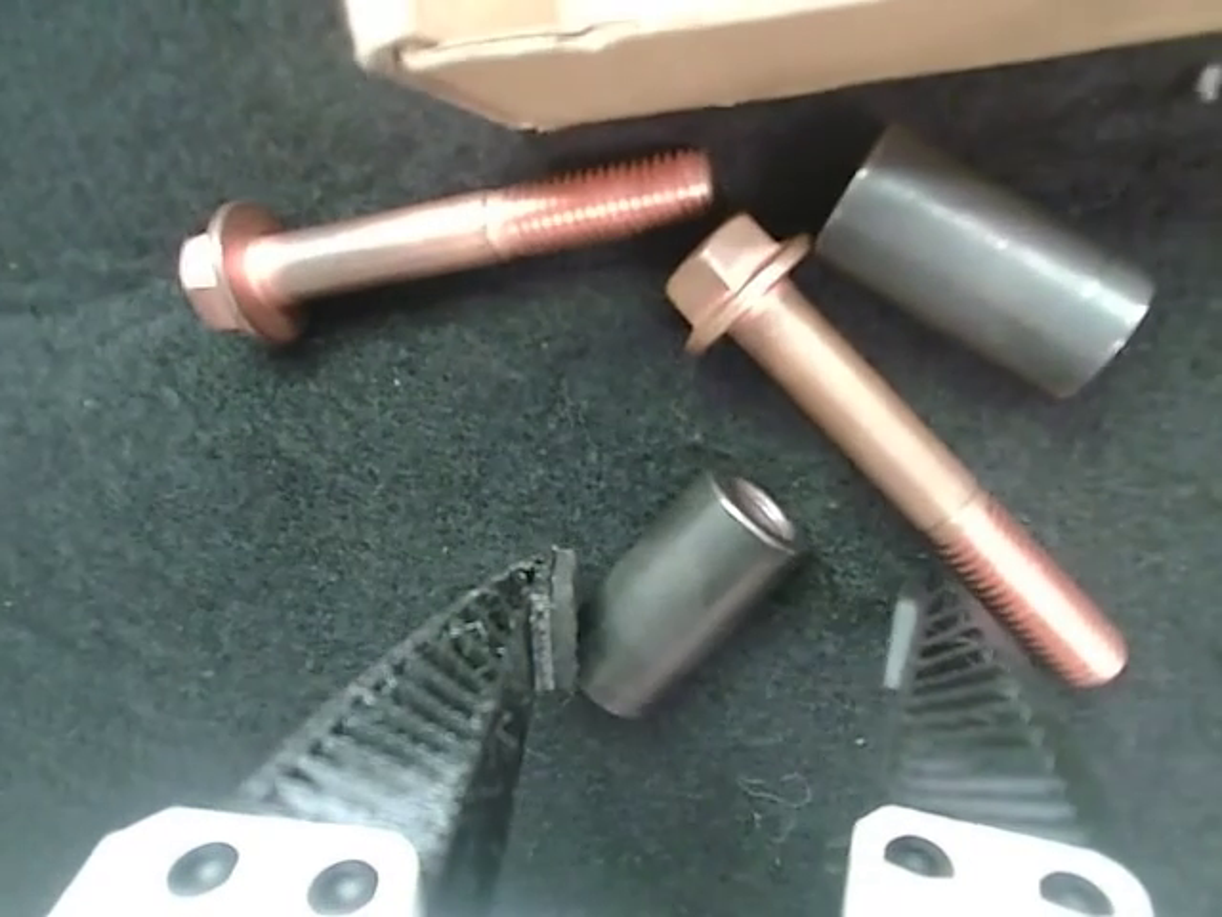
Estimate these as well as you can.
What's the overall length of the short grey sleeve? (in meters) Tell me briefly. Roughly 0.040 metres at its longest.
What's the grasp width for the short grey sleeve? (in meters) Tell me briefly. Just about 0.018 metres.
